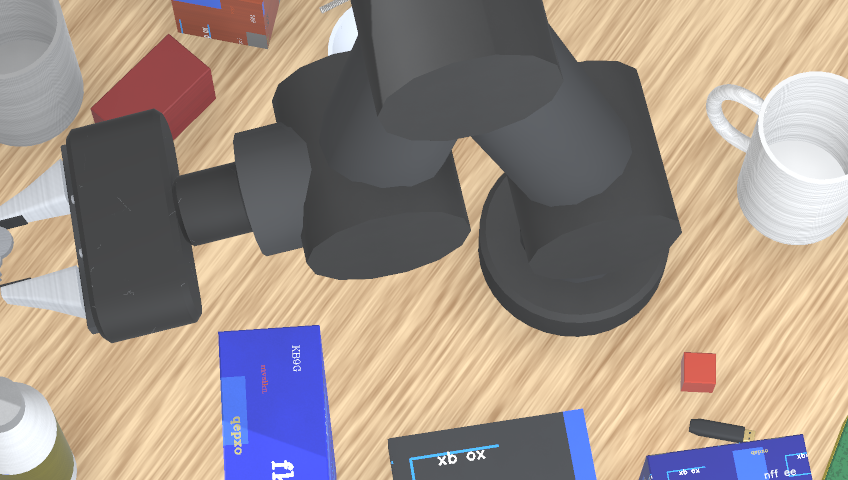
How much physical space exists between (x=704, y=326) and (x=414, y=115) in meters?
0.42

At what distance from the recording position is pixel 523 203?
1400 millimetres

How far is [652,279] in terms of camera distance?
59.22 inches

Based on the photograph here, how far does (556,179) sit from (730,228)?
25.9 centimetres

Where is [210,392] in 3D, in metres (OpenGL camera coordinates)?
(-0.136, -0.097, -1.511)

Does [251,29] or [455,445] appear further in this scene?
[251,29]

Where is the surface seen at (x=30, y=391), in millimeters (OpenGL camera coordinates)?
(-230, -89, -1391)

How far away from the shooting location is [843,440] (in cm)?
146.3

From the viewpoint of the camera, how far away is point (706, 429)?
4.906 feet

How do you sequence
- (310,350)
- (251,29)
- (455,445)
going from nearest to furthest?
1. (310,350)
2. (455,445)
3. (251,29)

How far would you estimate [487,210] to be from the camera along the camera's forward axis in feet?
4.99

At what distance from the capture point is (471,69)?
1134 millimetres

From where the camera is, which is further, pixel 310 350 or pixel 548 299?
pixel 548 299

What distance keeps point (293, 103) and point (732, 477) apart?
1.046ft

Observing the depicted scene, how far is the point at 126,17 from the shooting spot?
160.7 cm

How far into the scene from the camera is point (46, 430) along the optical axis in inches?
54.64

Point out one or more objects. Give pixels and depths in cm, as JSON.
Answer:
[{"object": "mug", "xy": [800, 144], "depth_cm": 157.1}, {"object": "block", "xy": [161, 87], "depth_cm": 153.5}]

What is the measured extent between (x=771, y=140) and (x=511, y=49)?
0.47 m
